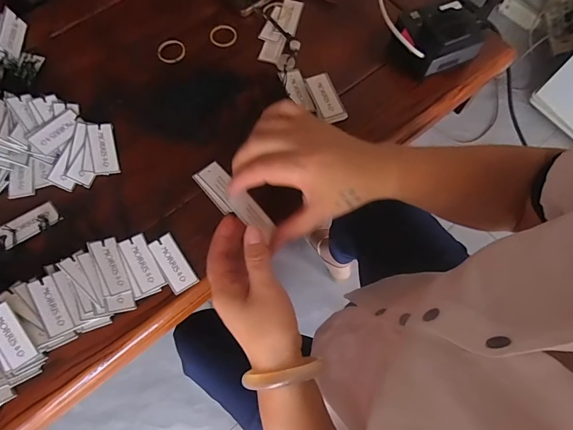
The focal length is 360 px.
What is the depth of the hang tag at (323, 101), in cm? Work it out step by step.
Opposite edges: (313, 76), (336, 123)
True size ≈ 5.9 cm
Size in pixels = √((336 - 313)² + (123 - 76)²) = 52 px
Depth = focal length × true size / size in pixels = 360 × 5.9 / 52 = 40.8 cm
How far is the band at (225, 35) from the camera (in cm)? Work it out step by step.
Opposite edges: (209, 36), (237, 36)
True size ≈ 3.5 cm
Size in pixels = 237 - 209 = 28 px
Depth = focal length × true size / size in pixels = 360 × 3.5 / 28 = 45.0 cm
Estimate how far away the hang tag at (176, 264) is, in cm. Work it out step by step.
Opposite edges: (156, 239), (188, 289)
True size ≈ 5.8 cm
Size in pixels = √((188 - 156)² + (289 - 239)²) = 59 px
Depth = focal length × true size / size in pixels = 360 × 5.8 / 59 = 35.4 cm
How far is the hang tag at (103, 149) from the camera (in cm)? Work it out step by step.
Opposite edges: (98, 125), (107, 175)
True size ≈ 5.5 cm
Size in pixels = √((107 - 98)² + (175 - 125)²) = 51 px
Depth = focal length × true size / size in pixels = 360 × 5.5 / 51 = 38.8 cm
